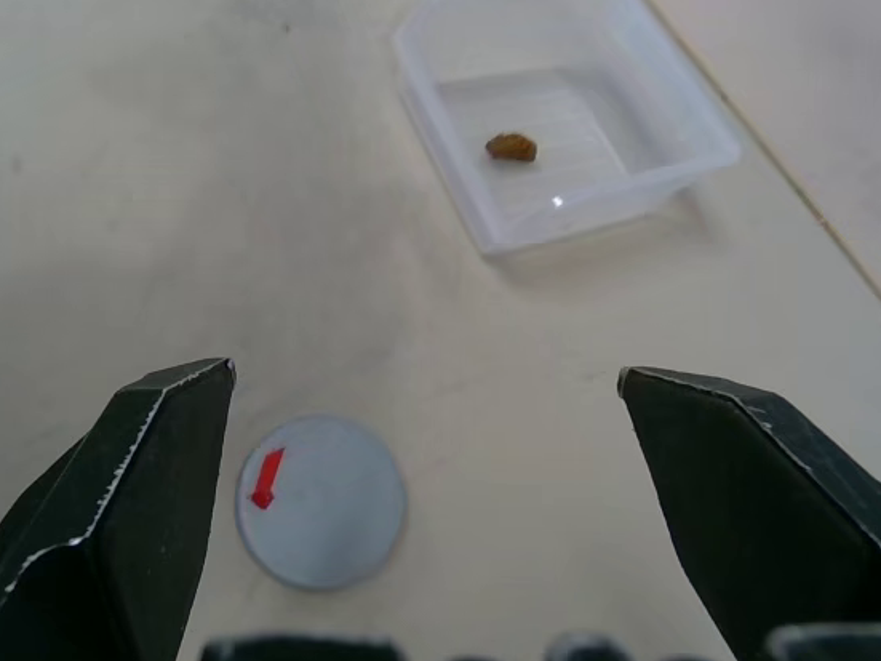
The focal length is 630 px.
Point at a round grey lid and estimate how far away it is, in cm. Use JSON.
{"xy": [318, 492], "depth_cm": 18.5}
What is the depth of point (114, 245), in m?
0.202
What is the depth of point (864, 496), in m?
0.061
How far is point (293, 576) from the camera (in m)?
0.174
